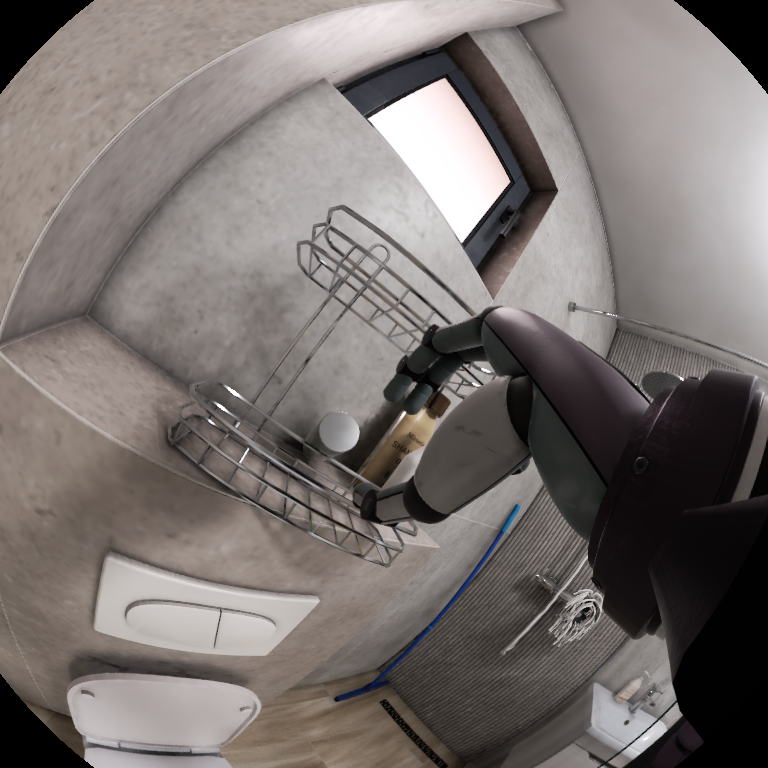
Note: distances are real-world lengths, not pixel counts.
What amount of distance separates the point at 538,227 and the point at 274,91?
706 millimetres

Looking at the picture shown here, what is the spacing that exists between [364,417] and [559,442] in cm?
45.5

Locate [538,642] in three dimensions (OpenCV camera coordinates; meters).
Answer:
(0.726, 1.214, 0.833)

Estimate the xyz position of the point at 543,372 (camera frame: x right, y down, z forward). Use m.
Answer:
(0.044, -0.003, 0.072)

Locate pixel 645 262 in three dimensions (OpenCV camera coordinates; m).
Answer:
(1.238, -0.575, 0.887)

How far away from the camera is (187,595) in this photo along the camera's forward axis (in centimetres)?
18.5

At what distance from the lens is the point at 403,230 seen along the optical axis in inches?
16.91

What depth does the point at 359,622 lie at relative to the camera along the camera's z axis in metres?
0.389

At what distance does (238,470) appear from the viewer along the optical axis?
0.248 m

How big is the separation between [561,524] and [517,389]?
1.498 m

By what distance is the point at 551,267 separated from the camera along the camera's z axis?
72.0 centimetres

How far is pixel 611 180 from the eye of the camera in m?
0.704

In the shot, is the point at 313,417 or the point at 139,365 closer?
the point at 139,365

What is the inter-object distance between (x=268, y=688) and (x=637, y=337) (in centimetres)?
221.9

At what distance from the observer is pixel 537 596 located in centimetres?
98.6

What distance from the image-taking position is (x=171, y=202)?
0.237m

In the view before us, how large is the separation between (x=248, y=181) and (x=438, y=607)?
5.570 ft

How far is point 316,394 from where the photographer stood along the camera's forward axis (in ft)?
1.443

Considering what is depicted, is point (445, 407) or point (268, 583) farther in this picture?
point (445, 407)

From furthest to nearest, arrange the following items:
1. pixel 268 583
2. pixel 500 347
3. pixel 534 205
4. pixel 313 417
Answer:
pixel 534 205
pixel 313 417
pixel 268 583
pixel 500 347

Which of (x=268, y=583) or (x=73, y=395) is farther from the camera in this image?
(x=268, y=583)

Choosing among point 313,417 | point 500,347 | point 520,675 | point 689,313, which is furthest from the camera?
point 689,313

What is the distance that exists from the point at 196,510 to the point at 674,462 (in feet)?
0.889
